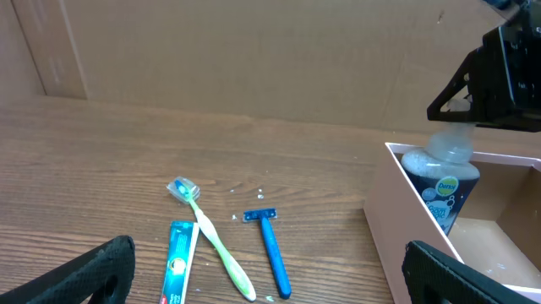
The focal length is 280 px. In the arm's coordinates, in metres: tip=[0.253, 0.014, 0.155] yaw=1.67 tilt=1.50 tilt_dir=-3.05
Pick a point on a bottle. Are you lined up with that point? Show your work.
Bottle: pixel (441, 181)
Where the gripper would land, going straight down: below the image
Gap right in the image ≈ 0.174 m
Gap up in the image ≈ 0.150 m
Image right, in the arm's axes = (cos(yaw), sin(yaw)) = (cos(1.67), sin(1.67)) = (-0.099, 0.995)
Image up, in the arm's axes = (-sin(yaw), cos(yaw)) = (-0.995, -0.099)
Move = gap right * image right + gap up * image up = 0.174 * (-0.099, 0.995) + 0.150 * (-0.995, -0.099) = (-0.166, 0.158) m
New position = tip + move = (0.253, 0.014) + (-0.166, 0.158) = (0.087, 0.172) m
Length of the move = sqrt((-0.166)^2 + 0.158^2) = 0.229 m
Lined up (within 0.02 m)? 0.229 >= 0.02, so no
